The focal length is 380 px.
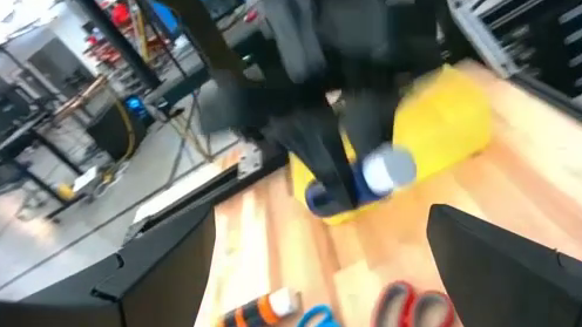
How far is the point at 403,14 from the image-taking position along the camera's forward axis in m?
0.20

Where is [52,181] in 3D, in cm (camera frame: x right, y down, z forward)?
(-302.2, 22.2, 476.3)

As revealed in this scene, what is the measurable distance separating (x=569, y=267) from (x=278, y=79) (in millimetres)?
170

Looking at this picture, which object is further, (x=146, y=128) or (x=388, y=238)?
(x=146, y=128)

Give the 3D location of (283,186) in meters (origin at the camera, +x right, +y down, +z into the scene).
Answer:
(-0.013, 0.039, 0.645)

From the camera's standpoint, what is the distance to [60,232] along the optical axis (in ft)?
12.70

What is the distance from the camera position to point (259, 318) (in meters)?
0.43

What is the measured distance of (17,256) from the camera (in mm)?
4056

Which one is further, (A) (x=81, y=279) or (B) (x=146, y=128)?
(B) (x=146, y=128)

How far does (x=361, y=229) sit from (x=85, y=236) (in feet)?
11.96

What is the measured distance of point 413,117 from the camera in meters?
0.57

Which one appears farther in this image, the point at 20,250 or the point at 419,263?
the point at 20,250

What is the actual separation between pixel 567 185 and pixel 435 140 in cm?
13.4

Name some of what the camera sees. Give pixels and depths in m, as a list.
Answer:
- yellow rectangular bin (445,125): 0.436 m

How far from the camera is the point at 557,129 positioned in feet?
1.37

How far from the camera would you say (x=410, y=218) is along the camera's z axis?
1.460ft

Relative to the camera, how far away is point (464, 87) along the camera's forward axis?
0.47 meters

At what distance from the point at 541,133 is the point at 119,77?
5849 mm
